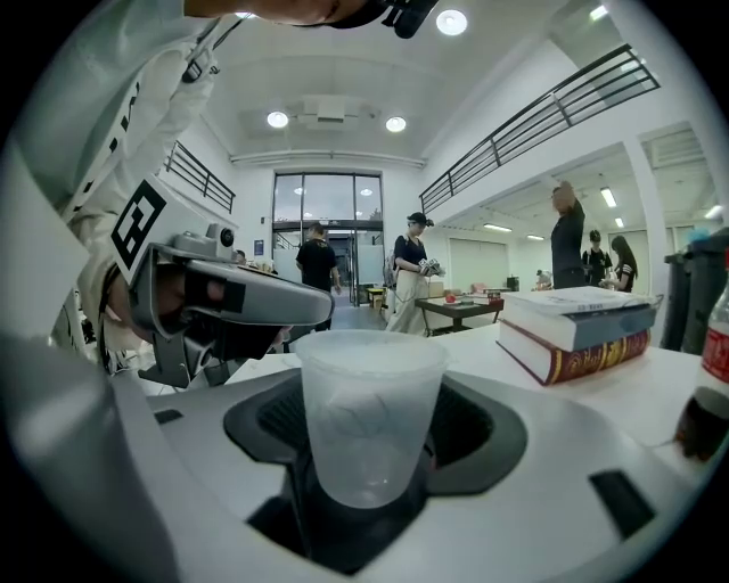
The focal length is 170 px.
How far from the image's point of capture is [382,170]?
5.051 metres

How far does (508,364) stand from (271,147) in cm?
664.2

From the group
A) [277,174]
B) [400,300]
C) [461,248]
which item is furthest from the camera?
[461,248]

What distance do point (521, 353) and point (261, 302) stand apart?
1.128ft

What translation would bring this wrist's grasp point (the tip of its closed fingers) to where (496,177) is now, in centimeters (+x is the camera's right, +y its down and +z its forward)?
(233.8, -206.4, 228.2)

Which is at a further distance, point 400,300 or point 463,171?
point 463,171

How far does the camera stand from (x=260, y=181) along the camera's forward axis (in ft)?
14.208

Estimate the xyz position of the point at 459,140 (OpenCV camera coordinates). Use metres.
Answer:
(2.281, -3.681, 3.223)

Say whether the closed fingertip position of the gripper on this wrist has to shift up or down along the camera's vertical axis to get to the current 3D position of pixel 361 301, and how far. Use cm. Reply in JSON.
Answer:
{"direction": "down", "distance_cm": 44.2}

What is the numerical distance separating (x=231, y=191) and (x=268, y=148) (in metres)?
1.751

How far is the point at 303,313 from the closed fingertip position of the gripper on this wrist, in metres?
0.050

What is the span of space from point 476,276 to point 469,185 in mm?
3701

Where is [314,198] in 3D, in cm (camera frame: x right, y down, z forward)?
(-174.2, -283.1, 502.6)

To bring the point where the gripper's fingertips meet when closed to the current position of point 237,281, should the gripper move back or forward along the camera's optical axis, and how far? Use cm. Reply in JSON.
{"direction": "back", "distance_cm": 1.9}

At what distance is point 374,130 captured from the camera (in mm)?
4345

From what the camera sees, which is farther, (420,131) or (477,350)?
(420,131)

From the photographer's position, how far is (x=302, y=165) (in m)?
4.541

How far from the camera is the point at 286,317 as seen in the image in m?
0.101

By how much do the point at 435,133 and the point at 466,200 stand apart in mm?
2550

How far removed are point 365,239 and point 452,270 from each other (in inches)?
126.14

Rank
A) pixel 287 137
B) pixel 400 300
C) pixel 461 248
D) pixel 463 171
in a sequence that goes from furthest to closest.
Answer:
pixel 461 248 > pixel 287 137 > pixel 463 171 > pixel 400 300

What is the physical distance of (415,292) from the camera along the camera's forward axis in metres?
1.796

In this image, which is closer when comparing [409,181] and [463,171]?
[463,171]

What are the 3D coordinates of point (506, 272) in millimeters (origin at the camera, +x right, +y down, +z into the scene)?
(5714, -572, 6000)

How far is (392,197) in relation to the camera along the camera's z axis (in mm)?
5196

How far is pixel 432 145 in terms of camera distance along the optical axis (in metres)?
4.131

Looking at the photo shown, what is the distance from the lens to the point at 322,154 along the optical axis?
172.65 inches
